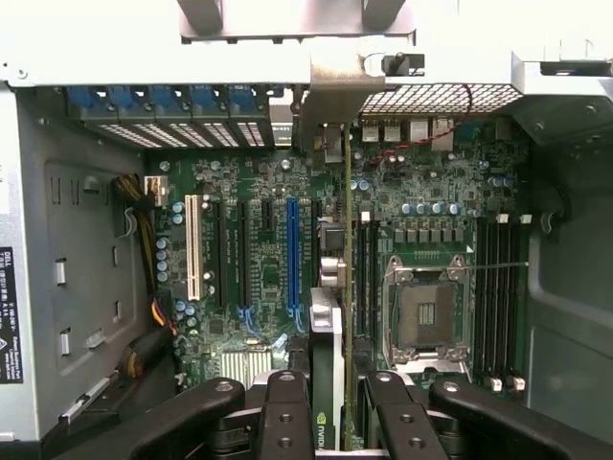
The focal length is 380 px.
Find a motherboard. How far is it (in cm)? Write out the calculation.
Position in the image: (254, 220)
Edges: (156, 257), (525, 253)
Span in pixels = sqrt((525 - 156)^2 + (257 - 253)^2) = 369 px
True span ≈ 31.5 cm
Depth = focal length * true span / span in pixels = 380 * 31.5 / 369 = 32.4 cm
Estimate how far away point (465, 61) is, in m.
0.169
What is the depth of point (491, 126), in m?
0.308
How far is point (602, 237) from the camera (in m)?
0.254
